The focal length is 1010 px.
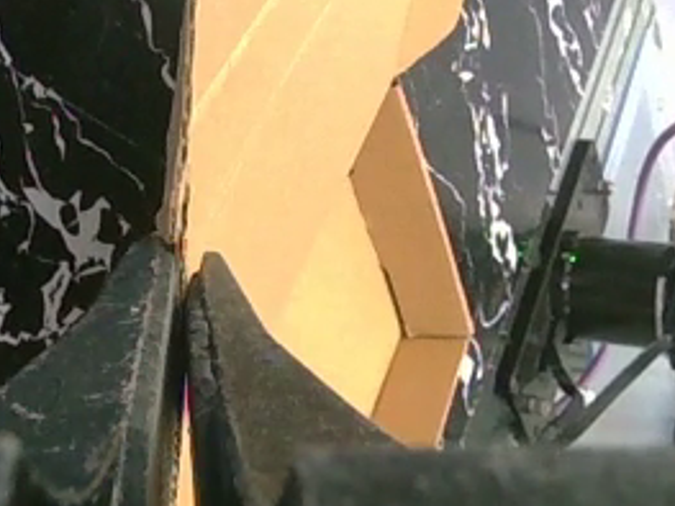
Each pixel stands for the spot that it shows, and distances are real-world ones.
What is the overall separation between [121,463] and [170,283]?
56 mm

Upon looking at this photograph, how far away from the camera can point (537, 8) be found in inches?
23.36

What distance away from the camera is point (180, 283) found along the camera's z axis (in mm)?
134

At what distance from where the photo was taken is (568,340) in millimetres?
634

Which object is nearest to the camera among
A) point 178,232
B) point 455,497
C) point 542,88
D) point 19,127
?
point 455,497

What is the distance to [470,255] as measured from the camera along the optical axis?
1.705 ft

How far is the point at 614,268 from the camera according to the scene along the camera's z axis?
0.605 meters

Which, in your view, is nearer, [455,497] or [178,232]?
[455,497]

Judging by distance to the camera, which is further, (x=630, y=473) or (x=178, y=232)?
(x=178, y=232)

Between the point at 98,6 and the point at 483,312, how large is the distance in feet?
1.059

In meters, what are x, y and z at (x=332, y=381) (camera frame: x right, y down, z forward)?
(-0.003, 0.047, 0.382)

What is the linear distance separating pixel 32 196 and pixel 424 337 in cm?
22.1

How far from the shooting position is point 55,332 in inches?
10.43

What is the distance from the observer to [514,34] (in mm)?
560

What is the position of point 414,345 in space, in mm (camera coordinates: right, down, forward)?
(31, 37, 434)

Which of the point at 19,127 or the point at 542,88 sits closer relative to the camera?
the point at 19,127

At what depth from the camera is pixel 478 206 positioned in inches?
20.74

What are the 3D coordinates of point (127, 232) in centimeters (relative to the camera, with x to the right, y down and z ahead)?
(-6.1, -0.6, 28.6)

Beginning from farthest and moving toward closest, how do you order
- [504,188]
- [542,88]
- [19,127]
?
[542,88]
[504,188]
[19,127]

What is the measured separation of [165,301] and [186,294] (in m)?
0.015

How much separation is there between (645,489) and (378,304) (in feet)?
1.243

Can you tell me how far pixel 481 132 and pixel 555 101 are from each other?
0.396ft

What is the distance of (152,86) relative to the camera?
0.959ft
